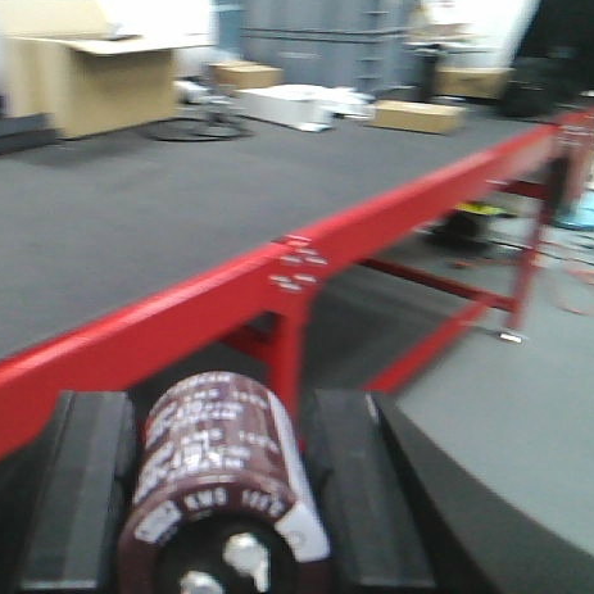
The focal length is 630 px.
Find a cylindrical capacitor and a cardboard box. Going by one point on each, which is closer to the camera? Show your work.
Cylindrical capacitor: pixel (223, 516), depth ≈ 8.2 cm
Cardboard box: pixel (400, 116), depth ≈ 183.7 cm
Compare the depths: 8.2 < 183.7
Answer: cylindrical capacitor
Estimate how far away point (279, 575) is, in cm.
8.1
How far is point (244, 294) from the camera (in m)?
0.951
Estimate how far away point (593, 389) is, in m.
2.826
